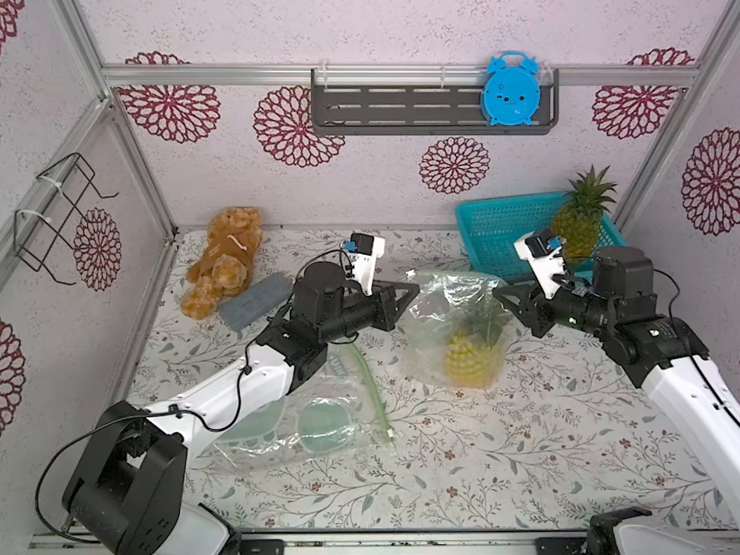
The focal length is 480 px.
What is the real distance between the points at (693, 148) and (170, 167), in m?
1.166
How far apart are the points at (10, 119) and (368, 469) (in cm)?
81.9
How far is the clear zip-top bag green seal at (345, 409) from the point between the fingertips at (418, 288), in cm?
30.1
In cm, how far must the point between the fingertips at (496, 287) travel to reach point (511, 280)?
2.6
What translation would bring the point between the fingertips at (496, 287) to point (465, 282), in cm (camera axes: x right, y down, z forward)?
-4.8, -0.7, 0.7
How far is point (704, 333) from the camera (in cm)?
98.0
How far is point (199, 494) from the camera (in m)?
0.831
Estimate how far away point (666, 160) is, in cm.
109.0
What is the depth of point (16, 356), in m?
0.755
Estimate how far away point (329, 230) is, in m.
1.240
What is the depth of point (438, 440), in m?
0.887
